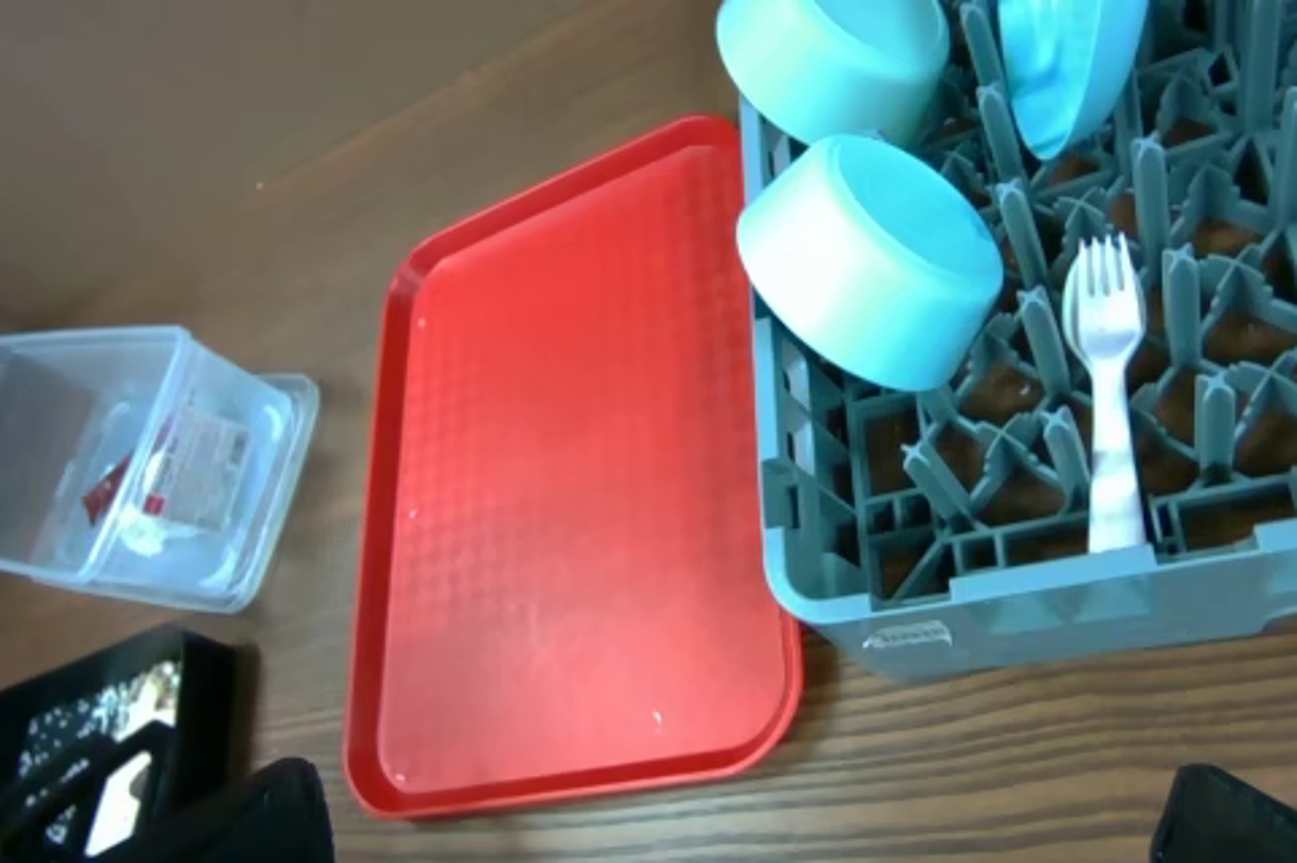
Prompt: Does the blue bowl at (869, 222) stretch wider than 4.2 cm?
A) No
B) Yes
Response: B

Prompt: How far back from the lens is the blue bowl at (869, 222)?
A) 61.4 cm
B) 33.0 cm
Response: B

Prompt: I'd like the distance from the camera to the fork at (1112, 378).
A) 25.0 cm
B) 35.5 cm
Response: B

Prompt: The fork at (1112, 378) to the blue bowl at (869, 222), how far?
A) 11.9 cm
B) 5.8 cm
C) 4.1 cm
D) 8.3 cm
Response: A

